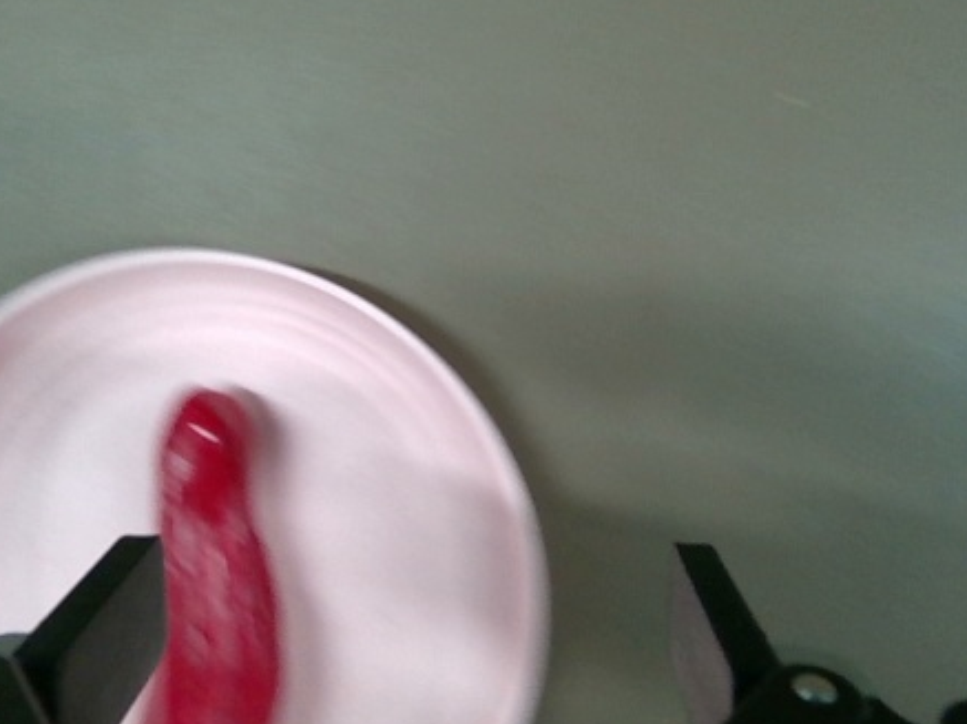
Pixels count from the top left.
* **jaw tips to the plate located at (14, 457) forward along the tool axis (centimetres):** 10
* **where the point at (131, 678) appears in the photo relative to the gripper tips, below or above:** below
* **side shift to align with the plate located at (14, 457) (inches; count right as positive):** -5
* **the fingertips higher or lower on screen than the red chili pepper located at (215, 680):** higher
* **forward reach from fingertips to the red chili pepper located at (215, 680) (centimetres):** 7
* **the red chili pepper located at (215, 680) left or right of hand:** left
